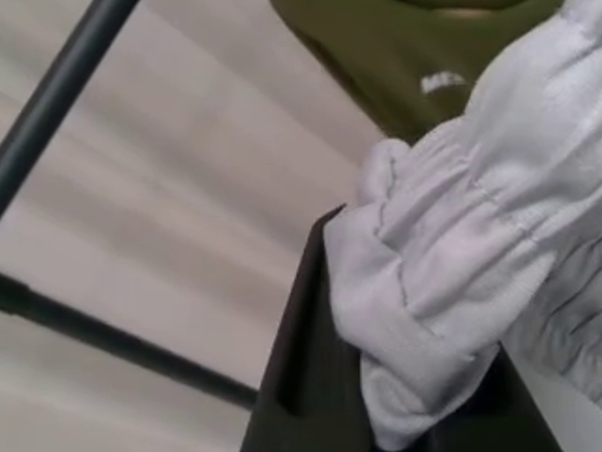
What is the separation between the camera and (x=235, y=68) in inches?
45.04

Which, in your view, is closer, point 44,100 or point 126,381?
point 44,100

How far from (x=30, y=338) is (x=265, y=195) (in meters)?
0.506

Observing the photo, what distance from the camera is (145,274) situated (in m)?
1.145

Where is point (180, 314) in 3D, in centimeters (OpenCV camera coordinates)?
(-23.3, 17.4, 120.2)

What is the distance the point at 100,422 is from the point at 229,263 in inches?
15.25

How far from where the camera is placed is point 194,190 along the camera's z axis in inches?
45.62

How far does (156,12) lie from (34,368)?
0.646 metres

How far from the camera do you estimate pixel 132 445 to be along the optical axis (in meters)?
1.186

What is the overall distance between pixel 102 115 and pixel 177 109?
13.4cm

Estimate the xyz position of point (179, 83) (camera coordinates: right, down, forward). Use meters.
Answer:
(-0.214, -0.253, 1.097)

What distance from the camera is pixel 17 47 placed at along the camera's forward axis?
903mm

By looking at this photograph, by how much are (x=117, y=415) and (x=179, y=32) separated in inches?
28.07

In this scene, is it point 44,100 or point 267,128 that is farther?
point 267,128

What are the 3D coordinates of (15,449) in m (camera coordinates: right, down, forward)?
(-0.500, 0.394, 1.069)

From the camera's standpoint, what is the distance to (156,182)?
1117 mm

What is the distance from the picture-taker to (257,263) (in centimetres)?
127.4

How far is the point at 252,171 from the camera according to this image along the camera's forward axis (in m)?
1.215

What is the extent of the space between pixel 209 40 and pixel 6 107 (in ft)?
1.217

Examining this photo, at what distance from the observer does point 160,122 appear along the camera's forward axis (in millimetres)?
1097
